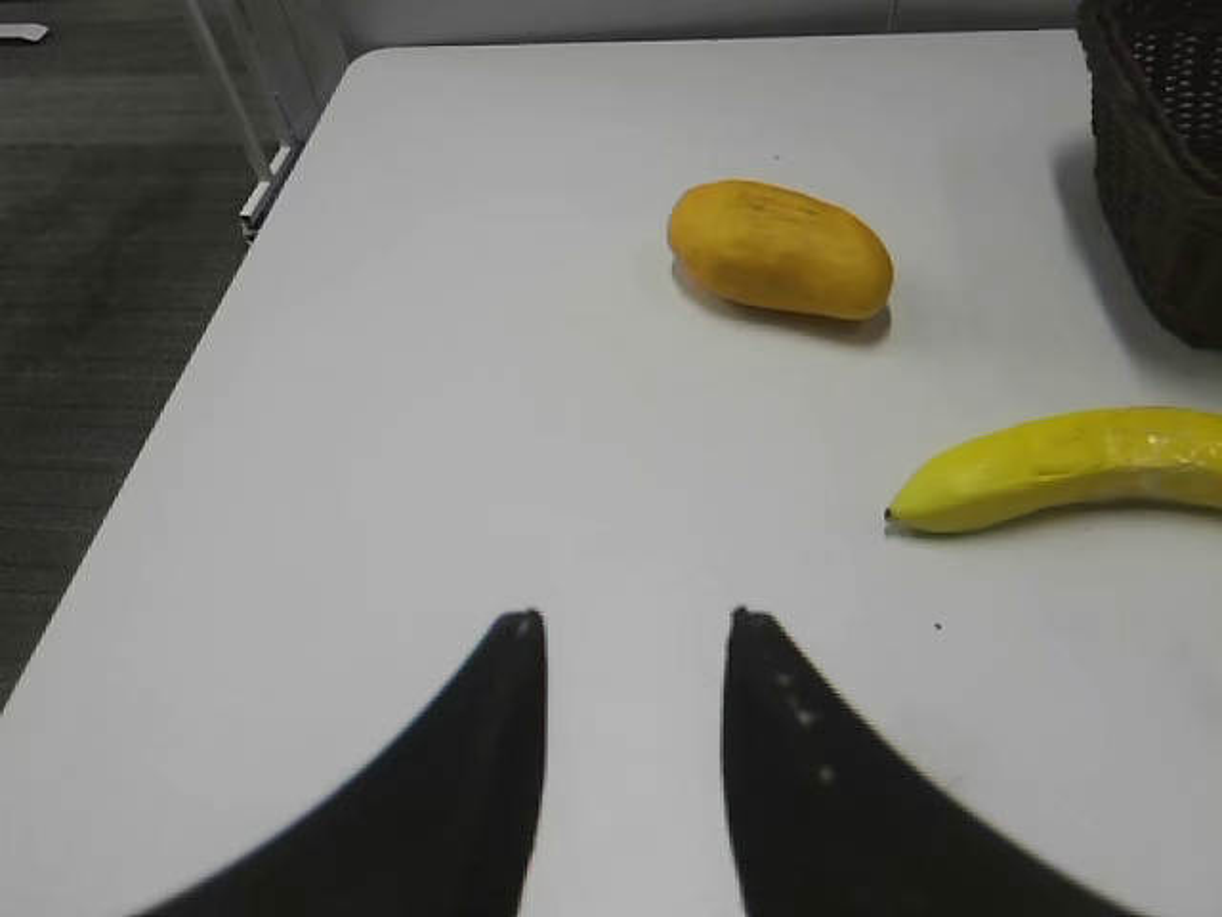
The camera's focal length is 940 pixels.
**open gripper how much for the orange-yellow mango at (781, 251)?
a) 0.057 m b) 0.124 m**
a) 0.057 m

**Before I go further, how long is the orange-yellow mango at (781, 251)?
a) 0.153 m b) 0.106 m c) 0.221 m d) 0.320 m**
b) 0.106 m

**Let me know the depth of the banana at (1060, 469).
a) 1.370 m b) 0.699 m c) 2.684 m d) 0.356 m**
d) 0.356 m

